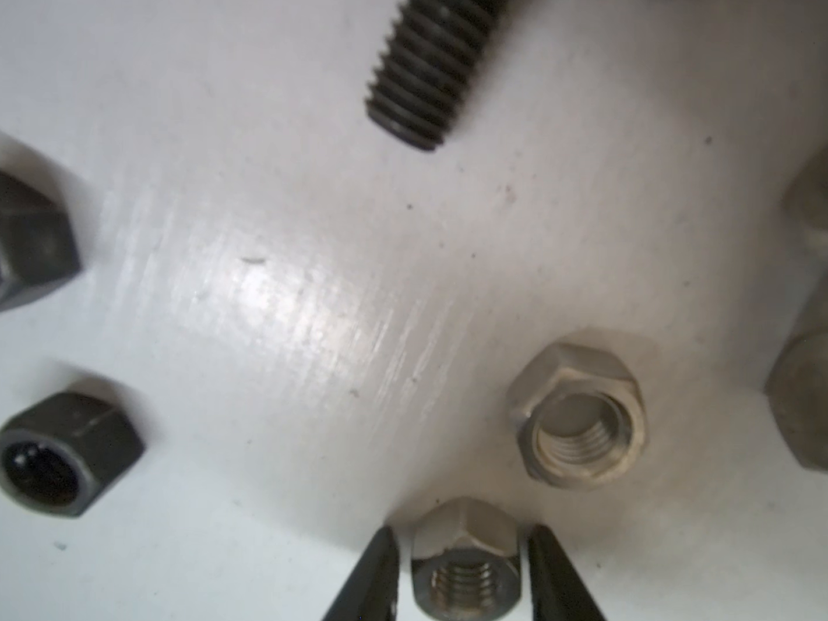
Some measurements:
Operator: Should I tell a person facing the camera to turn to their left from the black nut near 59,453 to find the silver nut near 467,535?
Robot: yes
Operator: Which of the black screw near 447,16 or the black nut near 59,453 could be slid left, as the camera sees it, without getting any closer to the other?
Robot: the black nut
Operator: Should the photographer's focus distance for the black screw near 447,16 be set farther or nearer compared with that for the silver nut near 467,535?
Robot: nearer
